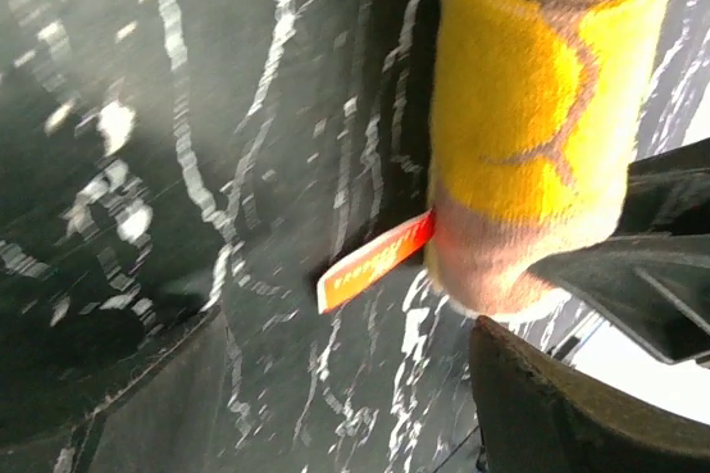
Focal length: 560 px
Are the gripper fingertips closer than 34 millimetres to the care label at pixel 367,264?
No
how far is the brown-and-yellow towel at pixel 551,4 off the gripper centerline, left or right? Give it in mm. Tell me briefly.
It comes to 49 millimetres right.
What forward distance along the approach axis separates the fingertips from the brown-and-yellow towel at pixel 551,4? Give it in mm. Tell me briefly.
48 millimetres ahead.
